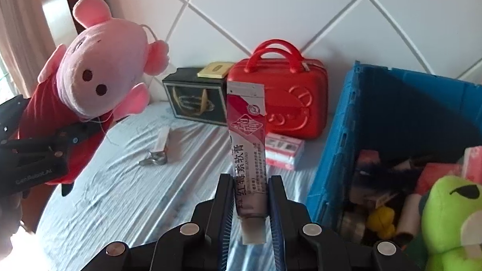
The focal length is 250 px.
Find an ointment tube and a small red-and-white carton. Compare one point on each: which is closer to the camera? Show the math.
Ointment tube: at (247, 141), depth ~ 13.7 cm
Small red-and-white carton: at (284, 151), depth ~ 67.7 cm
Depths: 13.7 < 67.7
Closer: ointment tube
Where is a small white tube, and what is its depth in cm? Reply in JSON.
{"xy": [164, 138], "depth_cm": 84.8}
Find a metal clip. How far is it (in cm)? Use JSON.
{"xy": [154, 160], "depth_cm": 77.2}
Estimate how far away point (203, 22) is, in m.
0.817
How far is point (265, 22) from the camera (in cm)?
75.2
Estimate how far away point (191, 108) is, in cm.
89.3
